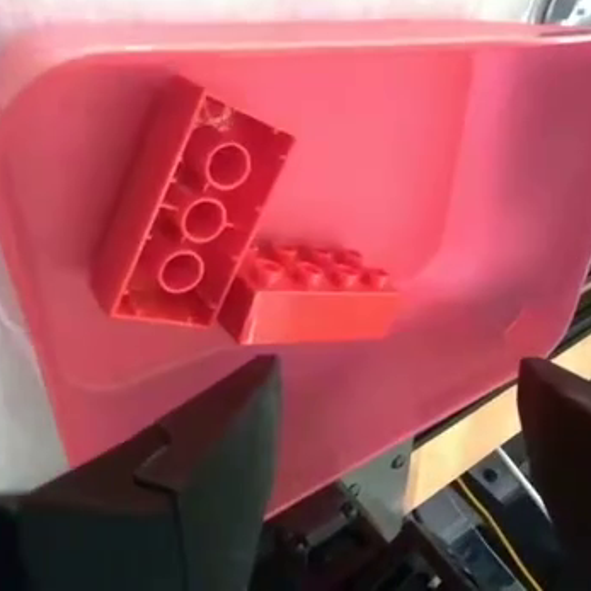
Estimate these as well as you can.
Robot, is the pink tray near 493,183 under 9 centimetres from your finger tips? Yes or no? no
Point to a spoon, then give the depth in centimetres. I don't see the spoon anywhere in the frame.
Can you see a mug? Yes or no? no
